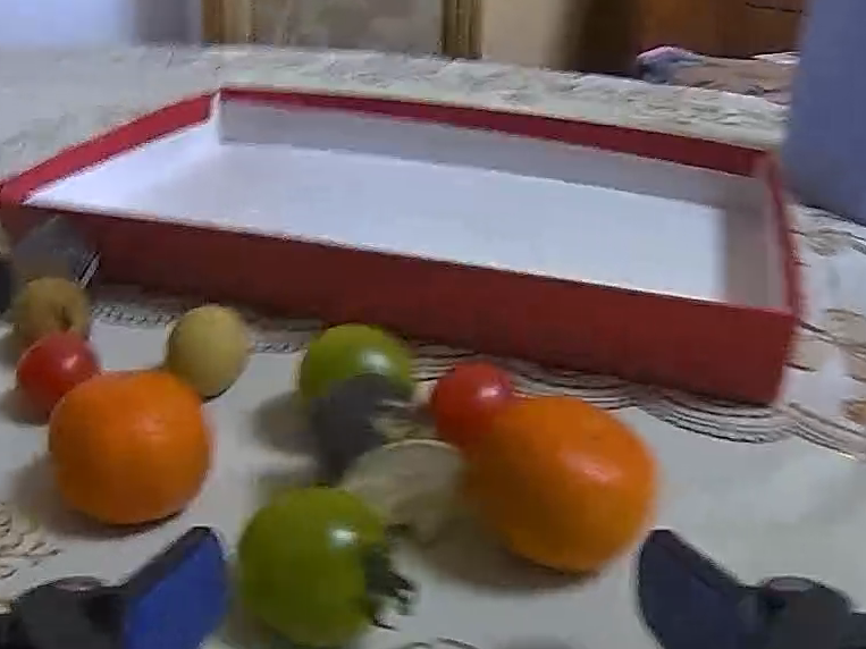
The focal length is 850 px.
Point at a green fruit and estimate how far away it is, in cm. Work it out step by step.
Location: (313, 566)
Opposite edges: (285, 491), (344, 646)
Size in pixels = √((344 − 285)² + (646 − 491)²) = 166 px
True size ≈ 3.5 cm
Depth = focal length × true size ÷ size in pixels = 850 × 3.5 ÷ 166 = 17.9 cm
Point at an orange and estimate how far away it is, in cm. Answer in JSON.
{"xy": [129, 438], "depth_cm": 19.4}
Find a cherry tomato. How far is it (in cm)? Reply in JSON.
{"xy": [60, 361], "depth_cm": 24.1}
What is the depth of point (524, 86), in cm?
67.3
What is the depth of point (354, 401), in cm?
20.8
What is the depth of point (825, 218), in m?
0.430
